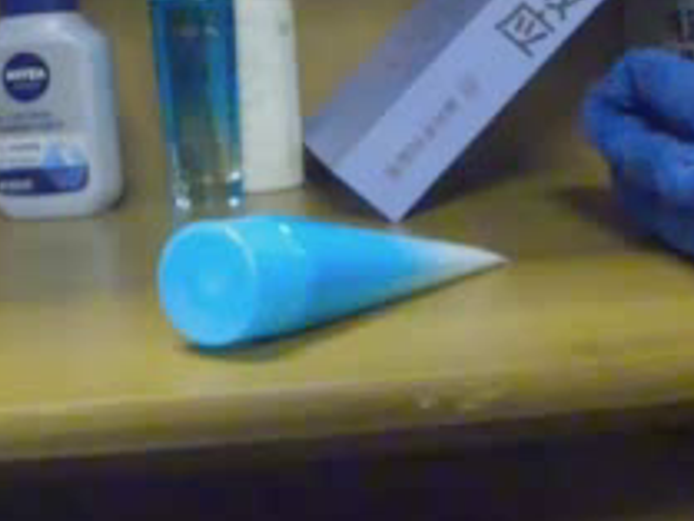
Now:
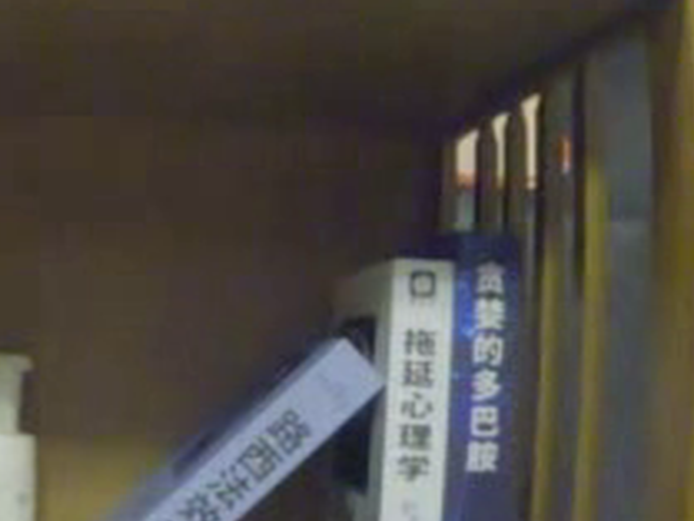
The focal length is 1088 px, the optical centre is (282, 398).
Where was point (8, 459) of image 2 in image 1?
out of view
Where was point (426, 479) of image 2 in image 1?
out of view
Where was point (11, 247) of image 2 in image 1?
out of view
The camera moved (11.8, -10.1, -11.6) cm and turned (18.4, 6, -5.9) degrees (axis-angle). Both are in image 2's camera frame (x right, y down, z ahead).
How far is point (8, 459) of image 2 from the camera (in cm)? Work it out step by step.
Same point in image 1: out of view, so can't triangulate
Depth by eye ≈ 63.2 cm
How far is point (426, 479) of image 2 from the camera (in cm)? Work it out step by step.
Same point in image 1: out of view, so can't triangulate
Depth by eye ≈ 56.5 cm
